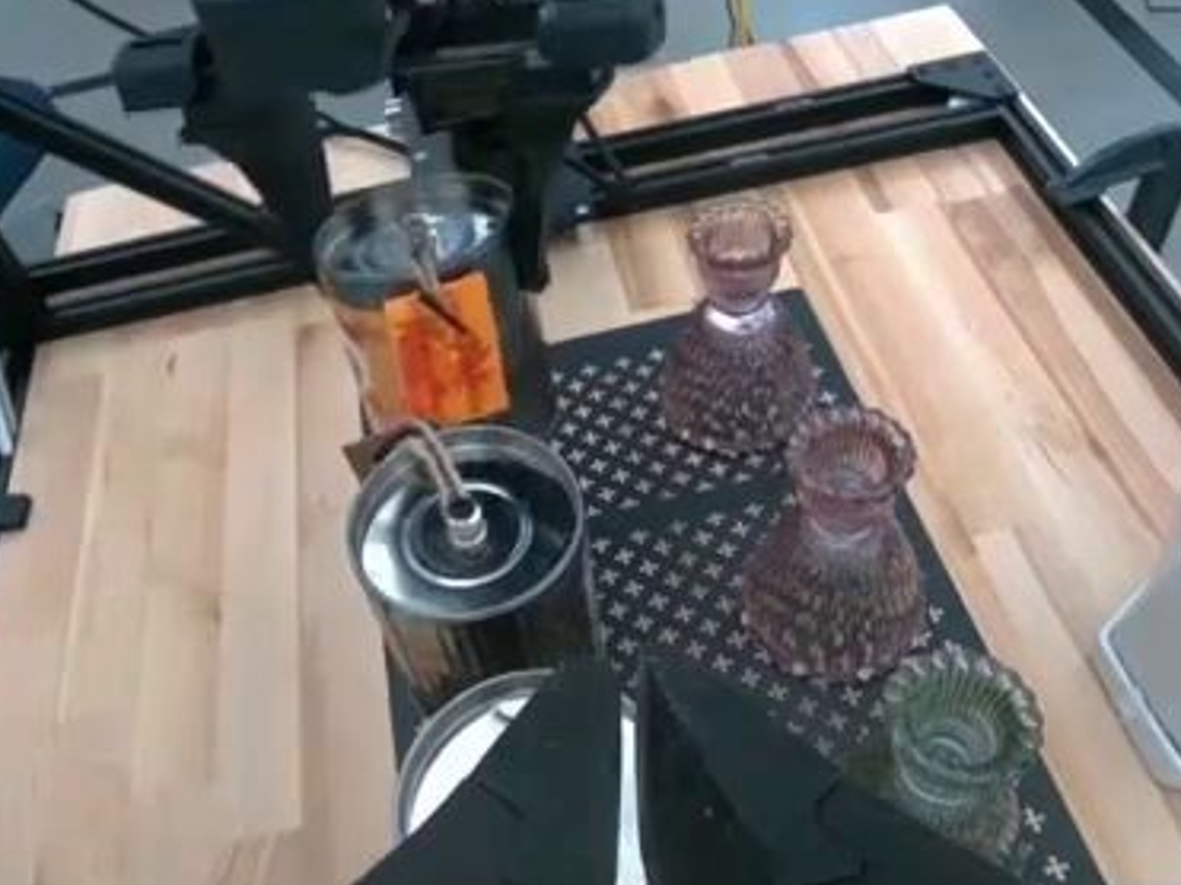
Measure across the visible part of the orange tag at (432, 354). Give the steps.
Real span ≈ 3.6 cm
Edge pixels: (398, 362), (497, 340)
Span in the image = sqrt((497 - 398)^2 + (362 - 340)^2) = 101 px
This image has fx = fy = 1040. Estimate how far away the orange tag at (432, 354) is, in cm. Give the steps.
Distance from the camera = focal length * real span / span in the image = 1040 * 3.6 / 101 = 37.1 cm
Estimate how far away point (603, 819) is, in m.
0.068
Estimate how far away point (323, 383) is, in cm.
69.8
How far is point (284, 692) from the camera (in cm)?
56.1
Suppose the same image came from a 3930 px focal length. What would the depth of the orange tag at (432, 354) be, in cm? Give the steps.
Distance from the camera = focal length * real span / span in the image = 3930 * 3.6 / 101 = 140.1 cm
